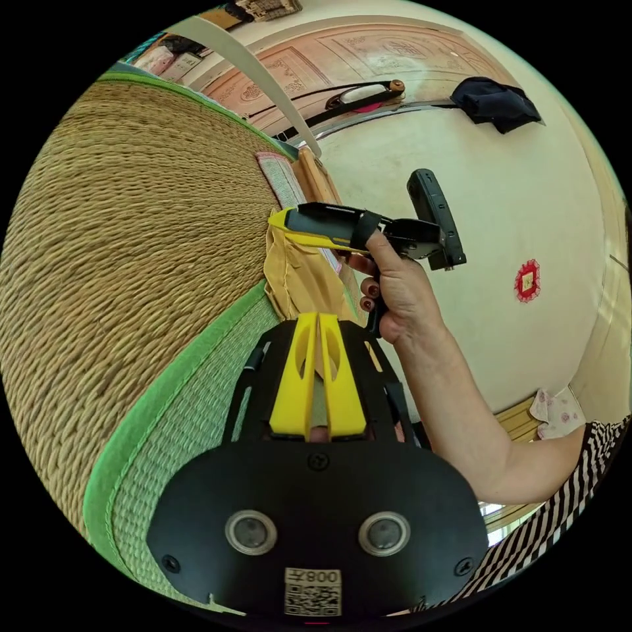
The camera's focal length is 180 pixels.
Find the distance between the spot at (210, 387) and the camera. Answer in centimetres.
17.3 centimetres
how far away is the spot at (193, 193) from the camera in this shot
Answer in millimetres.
193 millimetres
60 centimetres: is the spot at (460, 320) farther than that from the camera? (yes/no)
yes
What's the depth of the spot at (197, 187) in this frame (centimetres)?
20.1 centimetres
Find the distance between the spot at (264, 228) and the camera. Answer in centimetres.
37.8 centimetres
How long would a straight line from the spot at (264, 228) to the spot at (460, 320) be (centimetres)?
158.5 centimetres
